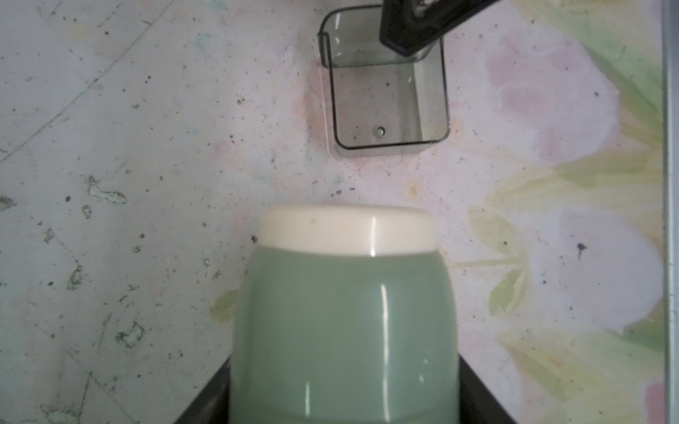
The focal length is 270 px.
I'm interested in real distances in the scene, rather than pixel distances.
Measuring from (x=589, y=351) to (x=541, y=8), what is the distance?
17.2cm

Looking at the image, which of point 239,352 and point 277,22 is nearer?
point 239,352

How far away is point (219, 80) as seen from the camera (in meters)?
0.139

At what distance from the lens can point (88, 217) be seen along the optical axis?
5.38 inches

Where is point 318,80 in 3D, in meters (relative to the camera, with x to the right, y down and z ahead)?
(-0.011, -0.066, 0.140)

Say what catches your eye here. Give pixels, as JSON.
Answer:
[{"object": "clear tray", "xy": [388, 99]}]

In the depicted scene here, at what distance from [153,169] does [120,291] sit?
2.28 inches

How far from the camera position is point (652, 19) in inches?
5.66

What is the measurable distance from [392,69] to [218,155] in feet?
0.331

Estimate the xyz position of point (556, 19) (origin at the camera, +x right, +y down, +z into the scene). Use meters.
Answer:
(0.121, -0.101, 0.143)

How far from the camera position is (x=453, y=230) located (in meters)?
0.139

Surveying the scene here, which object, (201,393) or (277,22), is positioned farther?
(277,22)

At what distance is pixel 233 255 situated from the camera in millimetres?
137

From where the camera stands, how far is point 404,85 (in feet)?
0.461

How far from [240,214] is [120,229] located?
0.060 meters

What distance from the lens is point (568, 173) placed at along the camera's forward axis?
141mm

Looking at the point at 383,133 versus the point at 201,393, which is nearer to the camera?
the point at 201,393

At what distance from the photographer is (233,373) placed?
0.065 m
